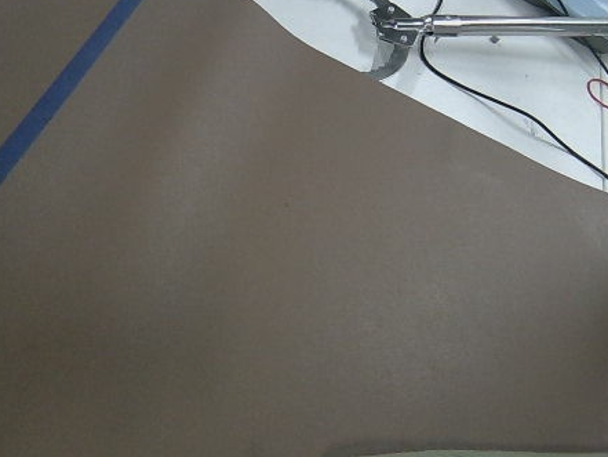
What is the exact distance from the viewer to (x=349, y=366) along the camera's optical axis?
28.6cm

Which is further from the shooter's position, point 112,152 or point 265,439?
point 112,152

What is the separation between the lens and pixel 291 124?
34.7 cm

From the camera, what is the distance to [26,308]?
25.0 centimetres

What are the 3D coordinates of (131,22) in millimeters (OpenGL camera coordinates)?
(-93, 110, -343)

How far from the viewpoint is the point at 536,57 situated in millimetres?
668

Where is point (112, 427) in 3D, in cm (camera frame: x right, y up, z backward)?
(-7.0, -7.3, -23.9)

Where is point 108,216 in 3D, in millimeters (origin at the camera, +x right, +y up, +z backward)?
(-85, 5, -281)

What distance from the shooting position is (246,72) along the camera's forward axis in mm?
354

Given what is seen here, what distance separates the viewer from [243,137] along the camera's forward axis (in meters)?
0.331

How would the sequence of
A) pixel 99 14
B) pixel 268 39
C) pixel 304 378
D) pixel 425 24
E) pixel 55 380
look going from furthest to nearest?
pixel 425 24 > pixel 268 39 > pixel 99 14 > pixel 304 378 > pixel 55 380

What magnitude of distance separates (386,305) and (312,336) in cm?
4.4

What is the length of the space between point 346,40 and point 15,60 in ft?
1.076

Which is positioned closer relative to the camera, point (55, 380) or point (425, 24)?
point (55, 380)

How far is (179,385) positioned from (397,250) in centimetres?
13.2

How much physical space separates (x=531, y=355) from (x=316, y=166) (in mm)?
147

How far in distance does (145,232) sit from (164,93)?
83mm

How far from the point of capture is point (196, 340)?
26.8 centimetres

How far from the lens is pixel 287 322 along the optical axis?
0.287 meters

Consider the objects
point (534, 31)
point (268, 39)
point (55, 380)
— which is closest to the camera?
point (55, 380)

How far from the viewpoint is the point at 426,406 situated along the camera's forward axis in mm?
290

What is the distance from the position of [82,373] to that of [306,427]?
9.1cm

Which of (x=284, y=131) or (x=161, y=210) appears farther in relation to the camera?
(x=284, y=131)
